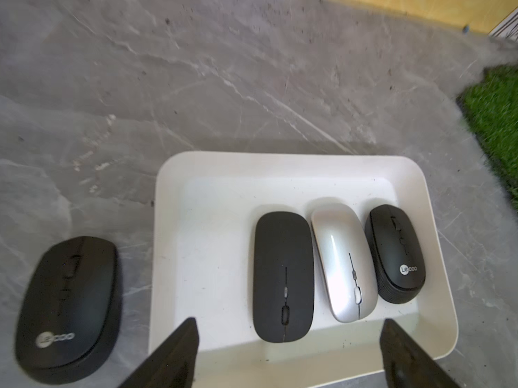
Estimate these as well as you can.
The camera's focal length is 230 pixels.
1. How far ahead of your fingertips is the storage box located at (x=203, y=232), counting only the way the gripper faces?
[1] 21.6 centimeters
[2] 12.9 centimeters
2
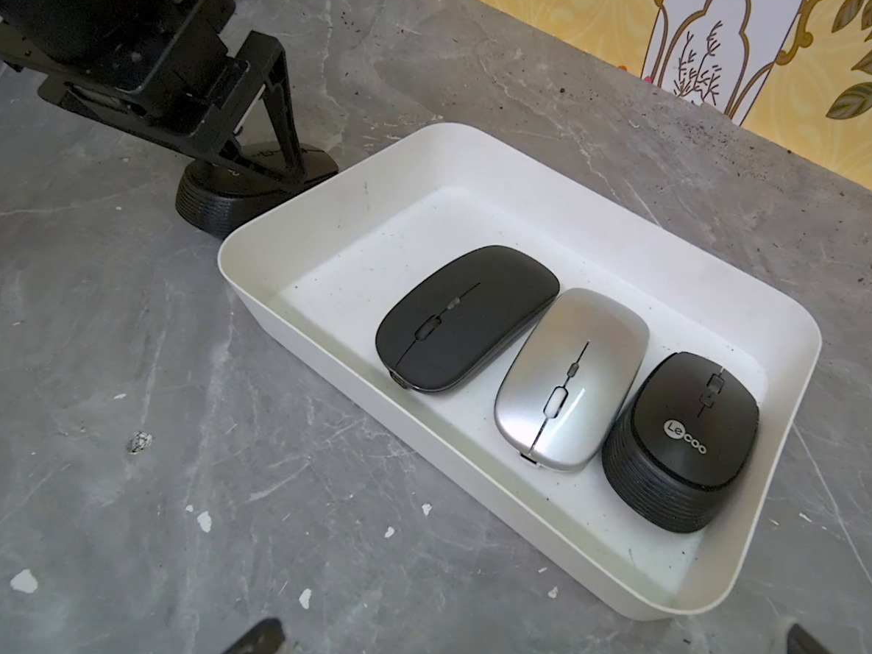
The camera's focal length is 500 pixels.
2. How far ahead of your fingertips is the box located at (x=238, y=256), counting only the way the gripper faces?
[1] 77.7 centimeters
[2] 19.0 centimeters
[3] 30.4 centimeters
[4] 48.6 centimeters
2
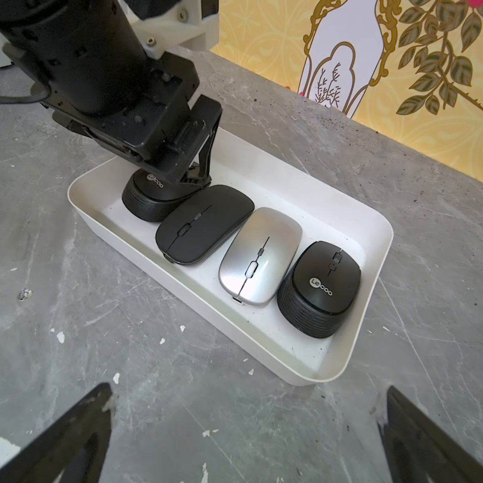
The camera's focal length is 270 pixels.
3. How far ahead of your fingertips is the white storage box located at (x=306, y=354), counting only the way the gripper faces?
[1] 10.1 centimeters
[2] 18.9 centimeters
1
